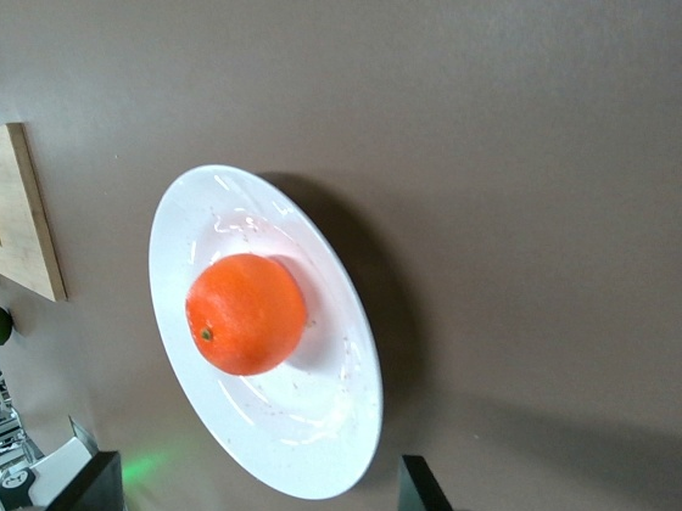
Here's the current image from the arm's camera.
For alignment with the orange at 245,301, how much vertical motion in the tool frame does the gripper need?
Just 2 inches up.
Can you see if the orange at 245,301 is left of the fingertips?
yes
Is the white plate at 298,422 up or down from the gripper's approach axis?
Move the gripper down.
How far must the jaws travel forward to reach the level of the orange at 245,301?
About 4 inches.
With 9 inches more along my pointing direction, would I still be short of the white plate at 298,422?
no
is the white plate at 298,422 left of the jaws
no
